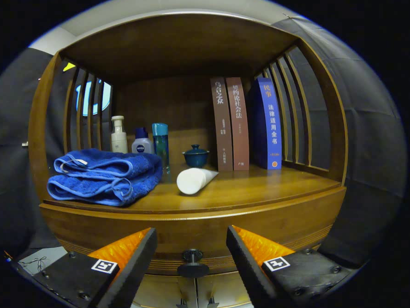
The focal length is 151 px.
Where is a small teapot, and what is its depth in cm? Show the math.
Location: (196, 156)
Opposite edges: (183, 155), (208, 156)
Size in the image = √((208 − 183)² + (156 − 155)²) = 25 px
Physical size ≈ 6.4 cm
Distance = focal length × physical size ÷ size in the image = 151 × 6.4 ÷ 25 = 38.7 cm
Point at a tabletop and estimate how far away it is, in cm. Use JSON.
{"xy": [261, 188], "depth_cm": 21.4}
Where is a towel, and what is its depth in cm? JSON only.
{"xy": [103, 177], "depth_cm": 18.1}
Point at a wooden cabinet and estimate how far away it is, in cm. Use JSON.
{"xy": [187, 222], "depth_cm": 15.0}
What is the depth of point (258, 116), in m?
0.342
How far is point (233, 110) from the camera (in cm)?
32.2
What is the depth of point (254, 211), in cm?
14.9
